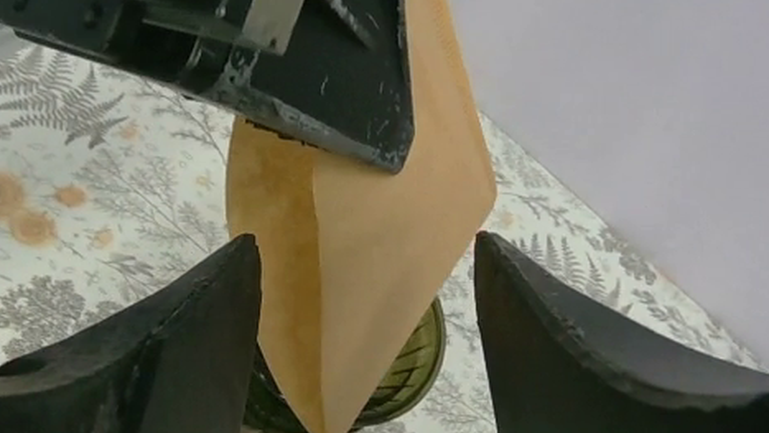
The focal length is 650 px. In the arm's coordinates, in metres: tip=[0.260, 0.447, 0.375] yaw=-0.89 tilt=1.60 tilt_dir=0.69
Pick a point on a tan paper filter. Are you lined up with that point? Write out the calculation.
Tan paper filter: pixel (361, 244)
Spot straight below the gripper: (344, 284)
Offset right in the image ≈ 0.004 m
Offset up in the image ≈ 0.011 m
Image right, in the arm's axes = (cos(yaw), sin(yaw)) = (cos(-0.89), sin(-0.89)) = (0.629, -0.777)
Image up, in the arm's axes = (-sin(yaw), cos(yaw)) = (0.777, 0.629)
Move = offset right * image right + offset up * image up = 0.004 * (0.629, -0.777) + 0.011 * (0.777, 0.629) = (0.011, 0.004) m
Goal = tip + move = (0.260, 0.447) + (0.011, 0.004) = (0.271, 0.451) m
Distance to move = sqrt(0.011^2 + 0.004^2) = 0.012 m
Lined up (within 0.02 m)? 0.012 < 0.02, so yes
